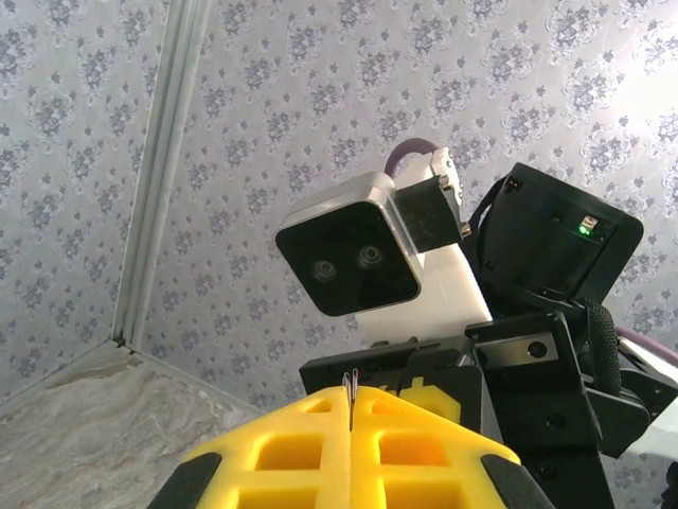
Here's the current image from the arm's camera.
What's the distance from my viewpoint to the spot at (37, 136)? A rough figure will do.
Close to 51 cm.
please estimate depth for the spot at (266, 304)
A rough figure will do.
It's 77 cm away.
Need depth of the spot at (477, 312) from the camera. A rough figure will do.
16 cm from the camera.
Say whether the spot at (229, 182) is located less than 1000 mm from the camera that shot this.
Yes.
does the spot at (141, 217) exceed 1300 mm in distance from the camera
No.
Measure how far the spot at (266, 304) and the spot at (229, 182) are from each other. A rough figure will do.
I get 23 cm.
